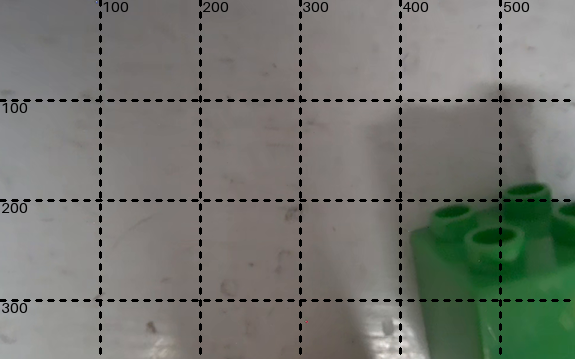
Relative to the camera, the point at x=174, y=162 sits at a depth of 3.3 inches.
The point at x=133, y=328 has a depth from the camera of 3.6 inches.
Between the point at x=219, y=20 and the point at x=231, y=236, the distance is 1.6 inches.
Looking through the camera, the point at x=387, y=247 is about 3.5 inches away.
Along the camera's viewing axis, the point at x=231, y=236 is 3.5 inches out.
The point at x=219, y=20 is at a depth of 3.2 inches.
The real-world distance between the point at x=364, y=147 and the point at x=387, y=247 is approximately 0.9 inches.
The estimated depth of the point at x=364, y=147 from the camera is 3.4 inches.
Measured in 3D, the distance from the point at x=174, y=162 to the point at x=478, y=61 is 2.6 inches.
